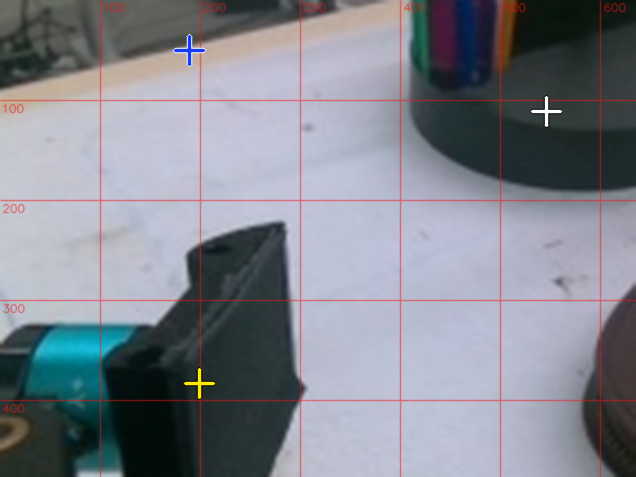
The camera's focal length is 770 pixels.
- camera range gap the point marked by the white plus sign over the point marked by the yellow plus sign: 29.1 cm
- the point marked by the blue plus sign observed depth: 49.4 cm
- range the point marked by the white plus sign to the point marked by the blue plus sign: 23.2 cm
